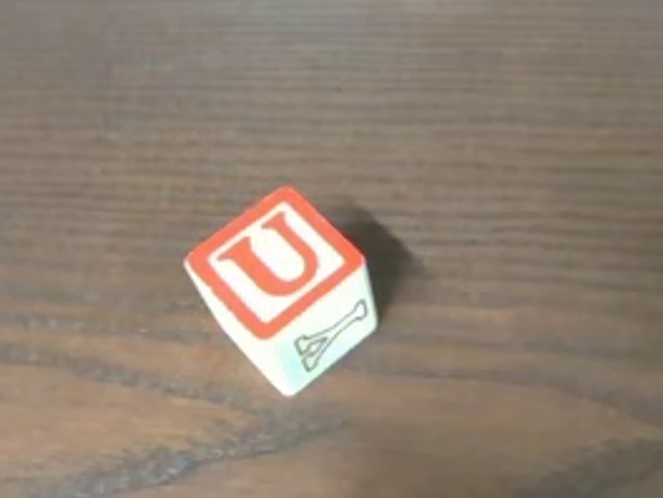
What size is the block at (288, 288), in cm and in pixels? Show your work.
Actual size ~ 3.9 cm
Edges: (234, 222), (343, 354)
Apparent size = sqrt((343 - 234)**2 + (354 - 222)**2) = 171 px
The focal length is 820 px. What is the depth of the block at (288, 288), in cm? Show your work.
Depth = focal length * actual size / apparent size = 820 * 3.9 / 171 = 18.7 cm
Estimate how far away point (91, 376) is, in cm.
20.3
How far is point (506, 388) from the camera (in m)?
0.19
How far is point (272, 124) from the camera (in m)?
0.24
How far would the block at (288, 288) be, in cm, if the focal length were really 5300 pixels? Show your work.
Depth = focal length * actual size / apparent size = 5300 * 3.9 / 171 = 120.9 cm
